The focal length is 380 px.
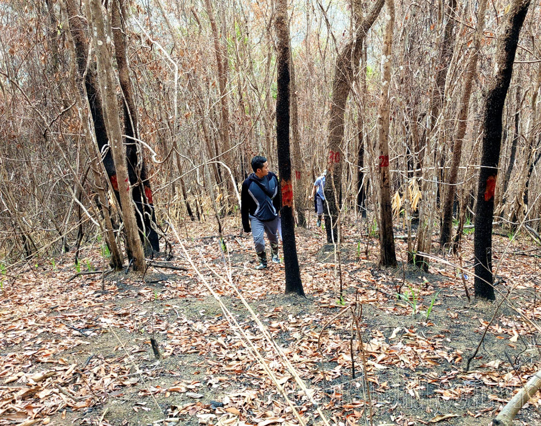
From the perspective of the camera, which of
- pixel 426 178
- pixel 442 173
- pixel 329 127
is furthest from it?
pixel 442 173

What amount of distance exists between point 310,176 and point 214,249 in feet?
15.6

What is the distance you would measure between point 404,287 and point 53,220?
27.4 ft

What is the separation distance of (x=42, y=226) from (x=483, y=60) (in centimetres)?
1233

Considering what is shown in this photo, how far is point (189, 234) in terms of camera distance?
37.2 feet

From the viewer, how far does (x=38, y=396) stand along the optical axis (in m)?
3.66

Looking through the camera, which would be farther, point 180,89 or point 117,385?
point 180,89

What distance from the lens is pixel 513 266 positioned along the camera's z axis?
774cm

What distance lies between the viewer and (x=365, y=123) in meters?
6.17

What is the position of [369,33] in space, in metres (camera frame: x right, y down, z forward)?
(3.27, -5.90, 12.48)

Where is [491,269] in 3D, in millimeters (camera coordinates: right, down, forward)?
(3154, 814, 5426)

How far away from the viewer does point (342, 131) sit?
26.9 ft

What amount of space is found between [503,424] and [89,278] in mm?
6974

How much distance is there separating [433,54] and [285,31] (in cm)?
450

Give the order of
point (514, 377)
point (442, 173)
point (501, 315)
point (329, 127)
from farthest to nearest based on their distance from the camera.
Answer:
point (442, 173), point (329, 127), point (501, 315), point (514, 377)

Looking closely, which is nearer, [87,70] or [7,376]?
[7,376]

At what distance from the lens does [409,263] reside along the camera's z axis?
7.05 meters

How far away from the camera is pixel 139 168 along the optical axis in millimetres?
7176

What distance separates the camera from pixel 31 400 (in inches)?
142

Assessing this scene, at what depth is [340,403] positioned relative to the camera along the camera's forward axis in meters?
3.61

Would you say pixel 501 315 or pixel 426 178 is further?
pixel 426 178

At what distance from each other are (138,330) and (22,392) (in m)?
1.55

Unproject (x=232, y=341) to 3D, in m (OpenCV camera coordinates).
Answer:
(-0.48, 1.63, 4.80)
